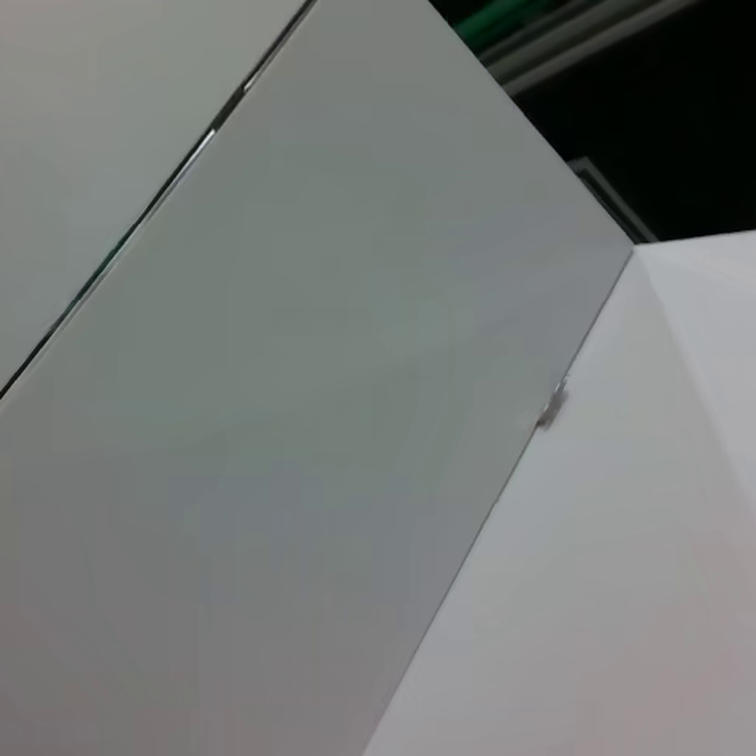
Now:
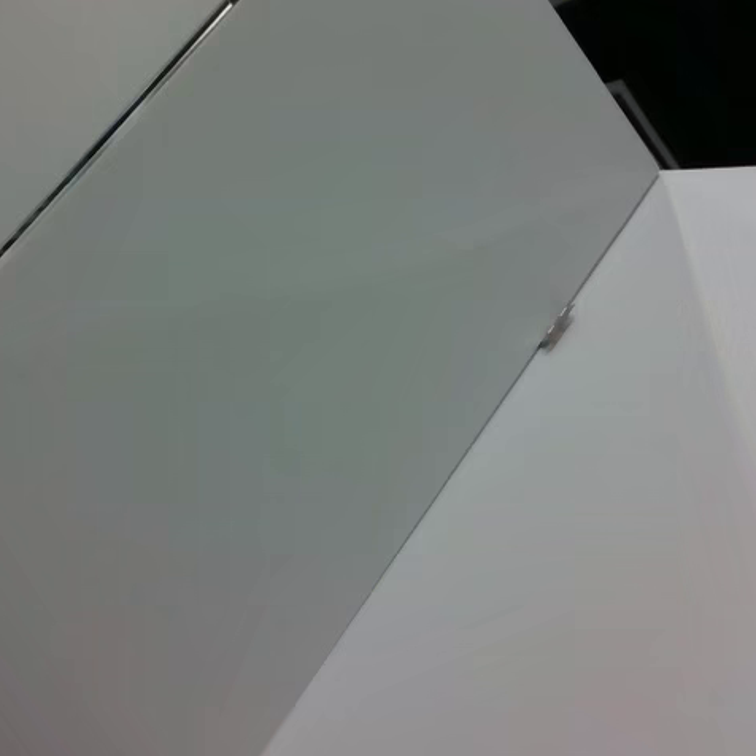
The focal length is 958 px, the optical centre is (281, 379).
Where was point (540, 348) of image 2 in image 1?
[538, 426]
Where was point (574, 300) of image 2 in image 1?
[566, 376]
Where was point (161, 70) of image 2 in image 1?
[153, 197]
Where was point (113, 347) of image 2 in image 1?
[126, 461]
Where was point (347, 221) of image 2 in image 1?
[340, 321]
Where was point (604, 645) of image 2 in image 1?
[636, 719]
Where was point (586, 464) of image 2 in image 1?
[597, 537]
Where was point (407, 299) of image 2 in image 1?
[405, 390]
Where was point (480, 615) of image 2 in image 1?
[510, 699]
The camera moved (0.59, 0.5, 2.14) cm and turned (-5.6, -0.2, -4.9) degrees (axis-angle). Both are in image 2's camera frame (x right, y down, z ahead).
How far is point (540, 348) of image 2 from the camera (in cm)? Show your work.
In image 1: (538, 426)
Lens distortion: small
With the camera's turn undone = (538, 426) rotated by (5.6, 0.2, 4.9) degrees = (540, 354)
Parallax in y = 354 − 348 = 6 px, too small to triangulate
Depth by eye ≈ 91.4 cm
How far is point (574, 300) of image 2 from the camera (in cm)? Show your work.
In image 1: (566, 376)
Lens distortion: small
With the camera's turn undone = (566, 376) rotated by (5.6, 0.2, 4.9) degrees = (574, 307)
Parallax in y = 307 − 300 = 7 px, too small to triangulate
Depth by eye ≈ 94.4 cm
